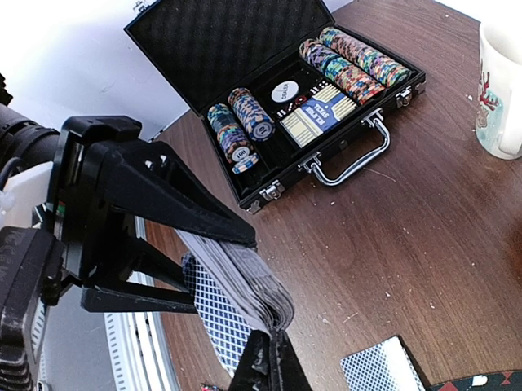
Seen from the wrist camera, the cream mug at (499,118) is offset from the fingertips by 220 mm right.
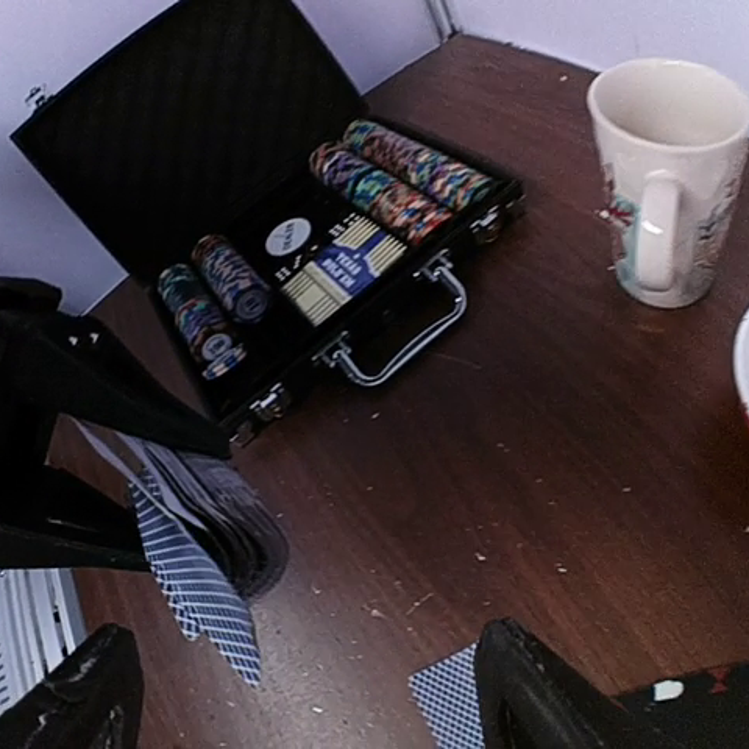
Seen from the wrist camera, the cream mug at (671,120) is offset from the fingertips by 221 mm right.
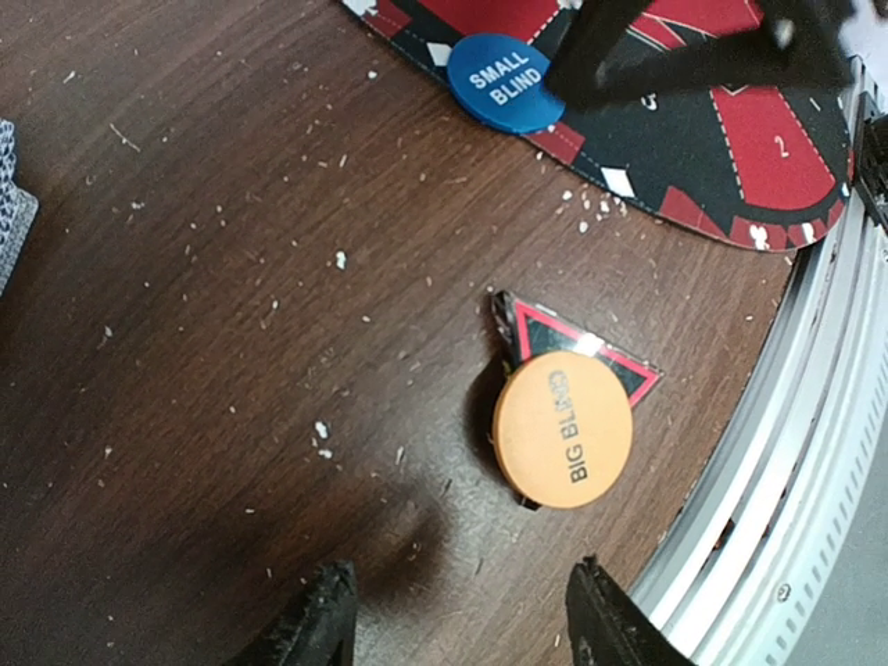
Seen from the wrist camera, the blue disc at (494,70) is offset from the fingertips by 11 mm right.
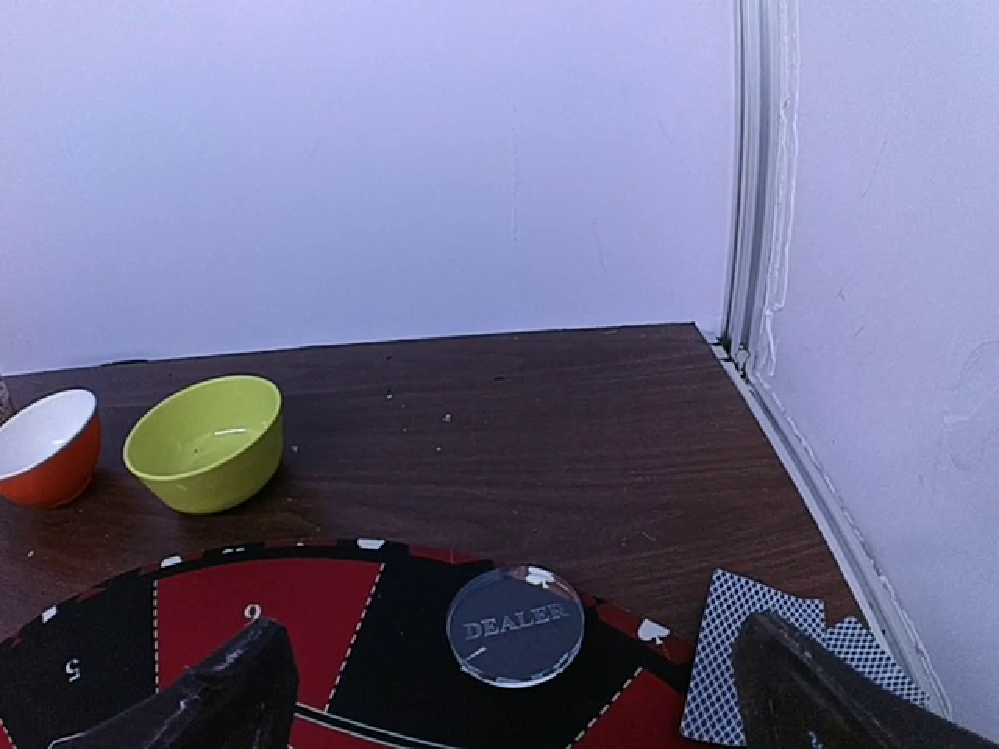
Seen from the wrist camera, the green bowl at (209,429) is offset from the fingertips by 215 mm left.
